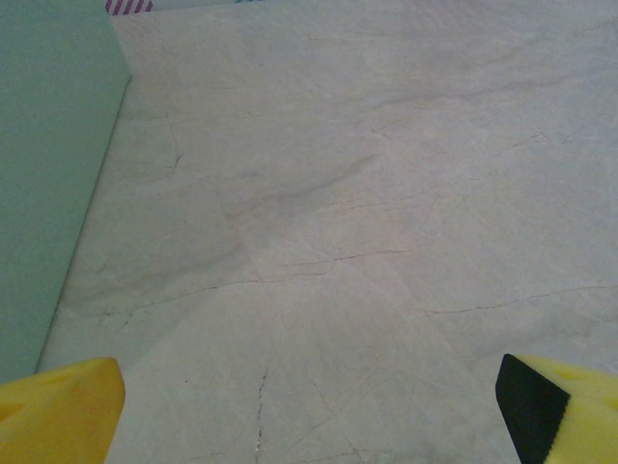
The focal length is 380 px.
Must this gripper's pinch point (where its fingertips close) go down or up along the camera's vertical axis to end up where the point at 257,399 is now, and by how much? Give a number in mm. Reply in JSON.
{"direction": "down", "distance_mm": 31}

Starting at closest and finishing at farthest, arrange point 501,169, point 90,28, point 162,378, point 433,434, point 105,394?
point 105,394
point 433,434
point 162,378
point 501,169
point 90,28

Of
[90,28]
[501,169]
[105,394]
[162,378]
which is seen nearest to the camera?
[105,394]

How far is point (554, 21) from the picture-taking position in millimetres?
299

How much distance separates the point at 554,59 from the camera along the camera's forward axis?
0.269 metres

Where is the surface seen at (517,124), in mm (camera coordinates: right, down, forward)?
(131, -67, 231)

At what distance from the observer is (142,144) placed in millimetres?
257

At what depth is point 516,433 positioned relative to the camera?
3.43 inches

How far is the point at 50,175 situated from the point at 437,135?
215mm

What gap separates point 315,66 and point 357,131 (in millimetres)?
89

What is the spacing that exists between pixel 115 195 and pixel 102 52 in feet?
0.359

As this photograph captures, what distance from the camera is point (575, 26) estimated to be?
29.2 centimetres

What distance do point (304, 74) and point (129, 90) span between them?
14.1cm

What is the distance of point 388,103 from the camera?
25.7 centimetres

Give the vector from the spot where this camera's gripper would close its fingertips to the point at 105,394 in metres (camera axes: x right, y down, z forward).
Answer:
(-0.047, 0.002, -0.006)

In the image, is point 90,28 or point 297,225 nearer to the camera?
point 297,225

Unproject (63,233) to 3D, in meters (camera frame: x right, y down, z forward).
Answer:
(-0.123, 0.000, 0.192)

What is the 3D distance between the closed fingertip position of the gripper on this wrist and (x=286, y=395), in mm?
64

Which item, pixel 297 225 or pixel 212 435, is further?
pixel 297 225

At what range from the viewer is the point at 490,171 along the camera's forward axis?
21.0cm

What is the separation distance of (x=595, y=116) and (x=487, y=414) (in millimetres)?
197

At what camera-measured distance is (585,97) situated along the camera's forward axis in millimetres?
240

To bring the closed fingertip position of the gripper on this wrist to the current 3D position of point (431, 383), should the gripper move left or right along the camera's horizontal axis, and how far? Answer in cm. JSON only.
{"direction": "right", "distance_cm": 4.8}

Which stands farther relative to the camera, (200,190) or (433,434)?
(200,190)

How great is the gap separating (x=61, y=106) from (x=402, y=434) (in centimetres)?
22.6

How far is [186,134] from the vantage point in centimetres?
25.9

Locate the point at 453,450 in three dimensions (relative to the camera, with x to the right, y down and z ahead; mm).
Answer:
(52, 76, 132)
